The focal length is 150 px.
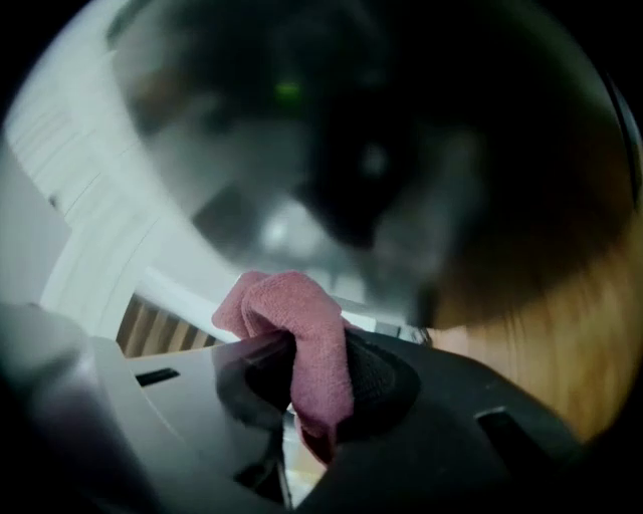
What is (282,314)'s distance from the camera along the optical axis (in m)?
0.08
